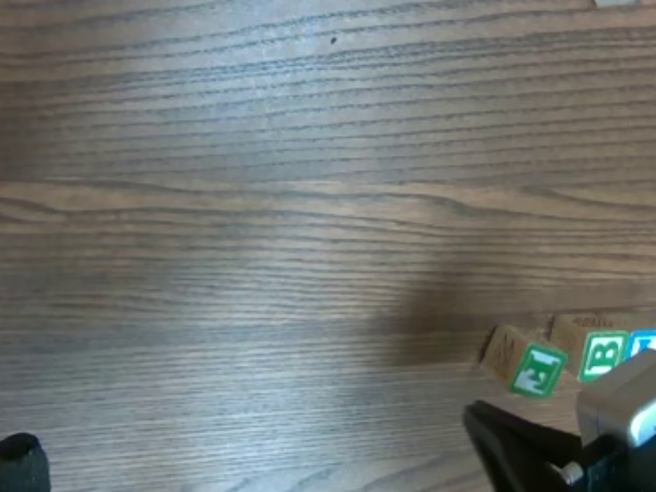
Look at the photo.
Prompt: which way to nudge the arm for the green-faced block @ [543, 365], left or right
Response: It's right for the green-faced block @ [543, 365].

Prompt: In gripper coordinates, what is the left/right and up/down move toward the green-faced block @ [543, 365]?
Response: The gripper should go 4.3 in right and 4.7 in down.

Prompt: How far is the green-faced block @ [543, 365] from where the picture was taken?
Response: Roughly 12.6 in from the viewpoint.

